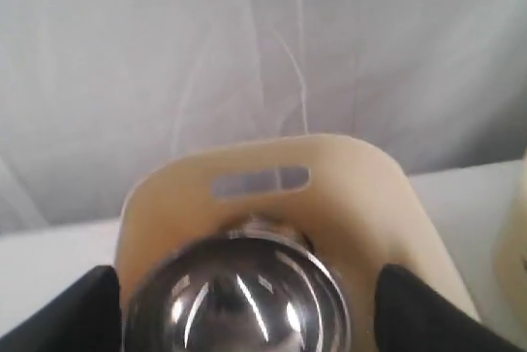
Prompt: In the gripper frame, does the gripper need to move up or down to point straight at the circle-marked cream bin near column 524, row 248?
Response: Down.

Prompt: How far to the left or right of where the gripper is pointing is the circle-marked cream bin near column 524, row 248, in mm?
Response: 195 mm to the right.

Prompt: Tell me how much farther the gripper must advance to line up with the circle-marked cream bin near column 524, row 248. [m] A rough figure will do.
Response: 0.19 m.

